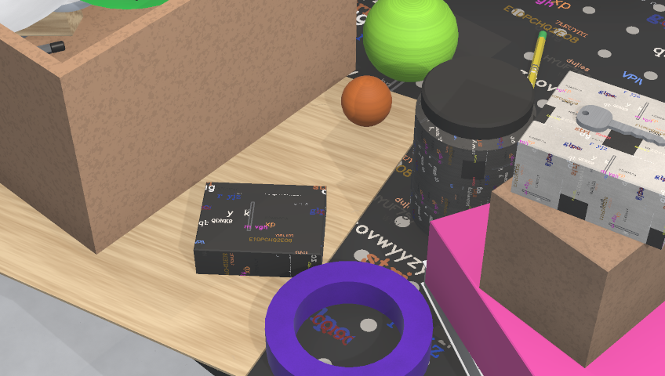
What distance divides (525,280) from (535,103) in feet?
1.133

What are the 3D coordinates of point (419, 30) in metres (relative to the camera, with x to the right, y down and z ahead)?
(0.073, -0.132, 0.982)

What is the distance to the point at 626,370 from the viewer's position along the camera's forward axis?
0.698m

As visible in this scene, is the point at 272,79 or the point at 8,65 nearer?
the point at 8,65

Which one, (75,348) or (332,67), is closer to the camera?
(332,67)

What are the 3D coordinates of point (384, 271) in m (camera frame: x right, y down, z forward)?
(0.037, 0.060, 0.839)

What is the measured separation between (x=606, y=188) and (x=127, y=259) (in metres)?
0.390

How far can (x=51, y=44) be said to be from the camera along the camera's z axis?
3.455ft

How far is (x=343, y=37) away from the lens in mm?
1005

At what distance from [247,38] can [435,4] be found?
0.607 ft

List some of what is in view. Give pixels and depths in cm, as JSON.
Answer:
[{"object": "key", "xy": [605, 121], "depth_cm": 66.1}, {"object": "ball", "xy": [366, 101], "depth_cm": 95.9}]

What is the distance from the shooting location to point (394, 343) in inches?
32.49

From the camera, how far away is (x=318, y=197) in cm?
88.9

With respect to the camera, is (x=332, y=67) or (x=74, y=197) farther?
(x=332, y=67)

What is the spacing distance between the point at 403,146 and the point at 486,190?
0.144m

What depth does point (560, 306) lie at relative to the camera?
0.687m

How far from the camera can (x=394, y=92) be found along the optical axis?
3.369 feet

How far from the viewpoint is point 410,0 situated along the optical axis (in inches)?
39.15
